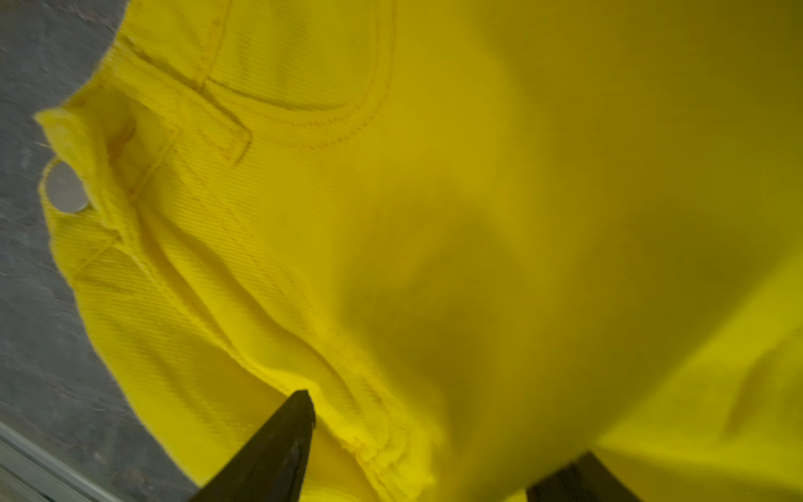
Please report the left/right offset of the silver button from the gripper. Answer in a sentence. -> The TCP must translate sideways to align with the silver button, by 0.132 m to the left.
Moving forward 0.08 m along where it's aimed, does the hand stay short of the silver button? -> No.
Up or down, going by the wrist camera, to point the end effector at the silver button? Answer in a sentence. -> To be aimed dead at the silver button, I should move in my camera view up.
